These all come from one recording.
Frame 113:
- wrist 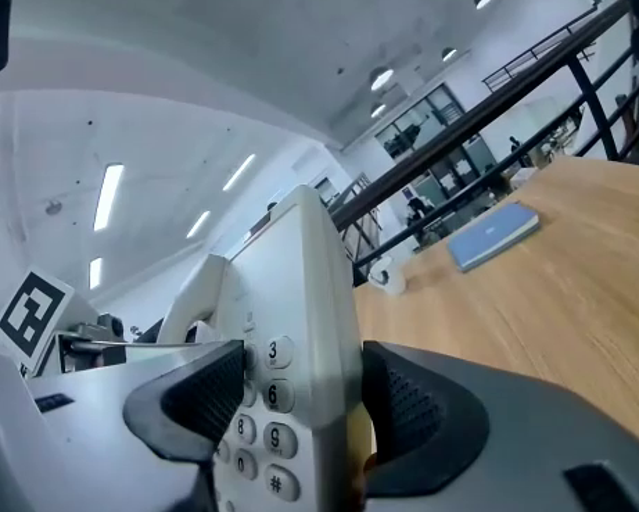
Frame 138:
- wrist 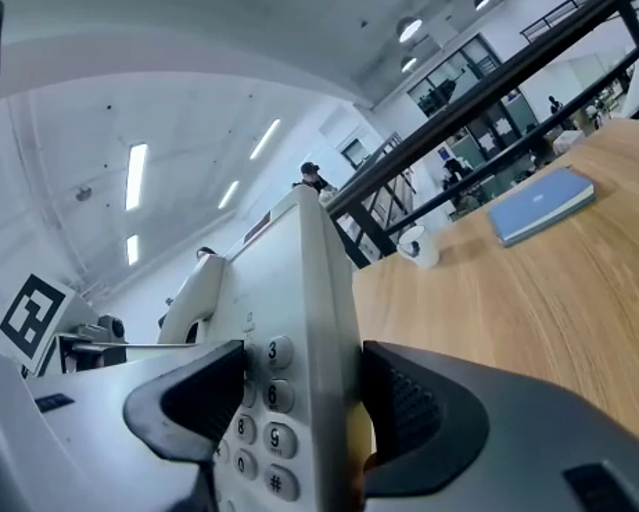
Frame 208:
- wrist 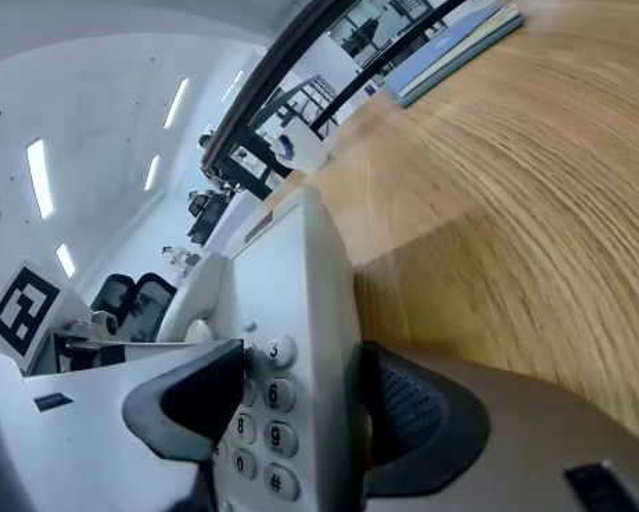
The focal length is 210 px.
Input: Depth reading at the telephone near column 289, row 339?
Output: I'd say 8cm.
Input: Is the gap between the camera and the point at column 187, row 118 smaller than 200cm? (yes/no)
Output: no
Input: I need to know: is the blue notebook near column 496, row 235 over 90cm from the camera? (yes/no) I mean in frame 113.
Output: no
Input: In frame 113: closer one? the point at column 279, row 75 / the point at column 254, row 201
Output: Pretty sure it's the point at column 279, row 75.
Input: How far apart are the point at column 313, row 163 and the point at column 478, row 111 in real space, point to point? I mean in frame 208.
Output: Estimated: 27cm.
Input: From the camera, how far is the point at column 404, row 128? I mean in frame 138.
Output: 490cm from the camera.
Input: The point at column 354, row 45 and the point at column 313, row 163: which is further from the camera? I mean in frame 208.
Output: Farther: the point at column 354, row 45
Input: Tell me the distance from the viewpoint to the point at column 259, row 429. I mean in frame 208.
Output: 8cm or so.
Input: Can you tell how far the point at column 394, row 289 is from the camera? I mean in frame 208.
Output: 13cm, roughly.
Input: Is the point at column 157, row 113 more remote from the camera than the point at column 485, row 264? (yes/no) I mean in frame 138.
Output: yes
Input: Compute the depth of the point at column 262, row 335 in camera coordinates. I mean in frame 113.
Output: Around 10cm.
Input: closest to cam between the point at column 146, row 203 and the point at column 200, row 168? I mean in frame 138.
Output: The point at column 146, row 203 is in front.
